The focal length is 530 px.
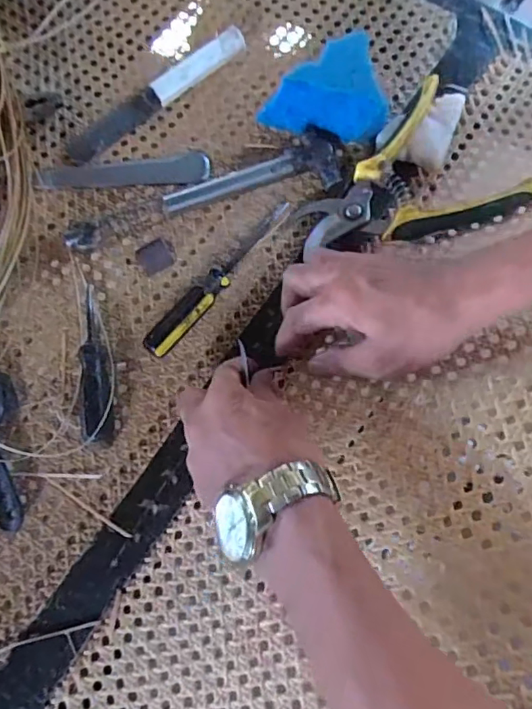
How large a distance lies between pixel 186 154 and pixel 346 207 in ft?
0.505

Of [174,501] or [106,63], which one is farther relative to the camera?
[106,63]

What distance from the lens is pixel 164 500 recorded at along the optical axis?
40.9cm

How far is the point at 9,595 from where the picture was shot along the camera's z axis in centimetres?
39.2

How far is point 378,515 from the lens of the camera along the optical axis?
347 mm

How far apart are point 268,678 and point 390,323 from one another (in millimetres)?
239

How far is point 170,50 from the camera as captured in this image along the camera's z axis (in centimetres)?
49.1

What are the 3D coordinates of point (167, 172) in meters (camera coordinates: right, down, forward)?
(-0.088, -0.162, 0.468)

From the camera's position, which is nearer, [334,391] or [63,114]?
[334,391]

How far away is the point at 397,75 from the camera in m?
0.492

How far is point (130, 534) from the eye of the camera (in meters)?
0.400

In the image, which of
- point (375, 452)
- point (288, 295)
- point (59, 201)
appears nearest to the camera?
point (375, 452)

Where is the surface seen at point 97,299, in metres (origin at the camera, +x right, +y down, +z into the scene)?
(-0.142, -0.046, 0.443)

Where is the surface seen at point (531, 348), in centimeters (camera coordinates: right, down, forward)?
(18.0, -0.4, 35.5)

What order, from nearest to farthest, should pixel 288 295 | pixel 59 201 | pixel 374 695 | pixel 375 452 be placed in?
pixel 374 695 < pixel 375 452 < pixel 288 295 < pixel 59 201

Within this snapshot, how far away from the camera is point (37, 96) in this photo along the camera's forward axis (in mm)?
478

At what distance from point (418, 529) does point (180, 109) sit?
406 mm

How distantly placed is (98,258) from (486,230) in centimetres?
32.2

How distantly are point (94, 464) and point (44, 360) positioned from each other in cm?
9.6

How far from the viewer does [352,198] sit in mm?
437

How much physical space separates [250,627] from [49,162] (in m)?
0.417

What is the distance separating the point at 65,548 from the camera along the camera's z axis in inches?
15.71

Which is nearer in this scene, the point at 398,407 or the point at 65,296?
the point at 398,407
